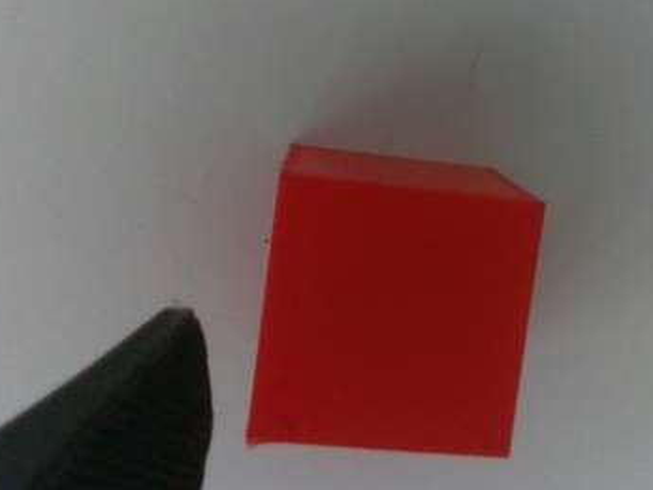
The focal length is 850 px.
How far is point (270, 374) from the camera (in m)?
0.15
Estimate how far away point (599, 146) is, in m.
0.21
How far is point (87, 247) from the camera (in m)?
0.19
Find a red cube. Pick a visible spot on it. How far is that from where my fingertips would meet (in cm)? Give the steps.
Where the fingertips would meet: at (471, 376), depth ≈ 11.9 cm
Red cube: at (394, 296), depth ≈ 14.9 cm
Ahead = object depth - fingertip depth = 14.9 - 11.9 = 3.0 cm
Right of the fingertips ≈ -1.2 cm
Down from the fingertips ≈ -0.6 cm
Distance = √(ahead² + right² + down²) = √(3.0² + (-1.2)² + (-0.6)²) = 3.3 cm
